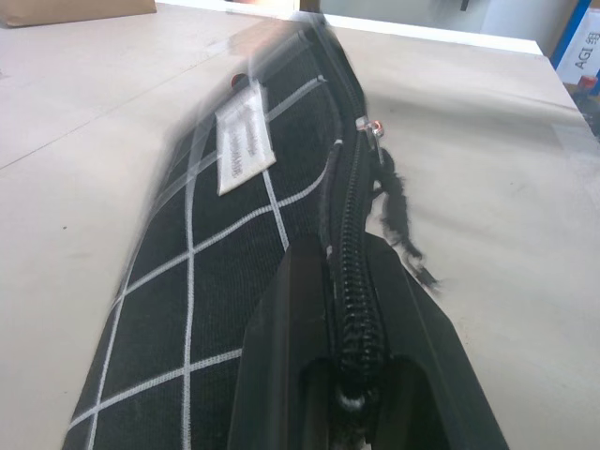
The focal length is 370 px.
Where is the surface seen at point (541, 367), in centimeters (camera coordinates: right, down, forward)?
(9.5, 5.7, 14.4)

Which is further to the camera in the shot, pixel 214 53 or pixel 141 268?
pixel 214 53

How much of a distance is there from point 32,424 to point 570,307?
22.2cm

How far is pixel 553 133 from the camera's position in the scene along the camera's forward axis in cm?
31.8

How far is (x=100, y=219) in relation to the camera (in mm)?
208

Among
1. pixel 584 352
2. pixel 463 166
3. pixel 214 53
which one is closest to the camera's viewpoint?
pixel 584 352

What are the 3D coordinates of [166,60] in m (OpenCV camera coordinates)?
(-0.161, -0.195, 0.437)

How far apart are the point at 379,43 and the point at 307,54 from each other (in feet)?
1.457

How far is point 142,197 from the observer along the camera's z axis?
0.736 feet

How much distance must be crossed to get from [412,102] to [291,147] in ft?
0.872

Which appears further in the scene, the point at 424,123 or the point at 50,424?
the point at 424,123

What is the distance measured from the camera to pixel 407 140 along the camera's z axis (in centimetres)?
29.0

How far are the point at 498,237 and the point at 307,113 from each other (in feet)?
0.448

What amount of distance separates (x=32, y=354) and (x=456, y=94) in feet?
1.316

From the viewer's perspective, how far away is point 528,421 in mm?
129

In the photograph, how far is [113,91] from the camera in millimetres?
357

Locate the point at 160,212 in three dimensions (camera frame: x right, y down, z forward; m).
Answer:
(-0.066, -0.005, 0.173)

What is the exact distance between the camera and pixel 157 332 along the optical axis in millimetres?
119

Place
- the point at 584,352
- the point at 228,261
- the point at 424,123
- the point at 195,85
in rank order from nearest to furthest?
the point at 228,261 → the point at 584,352 → the point at 424,123 → the point at 195,85

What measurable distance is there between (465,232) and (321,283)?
163mm

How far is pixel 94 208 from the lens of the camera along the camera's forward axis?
0.708 feet

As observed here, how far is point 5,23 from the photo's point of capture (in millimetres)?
501

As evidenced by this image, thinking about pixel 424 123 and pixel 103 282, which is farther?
pixel 424 123
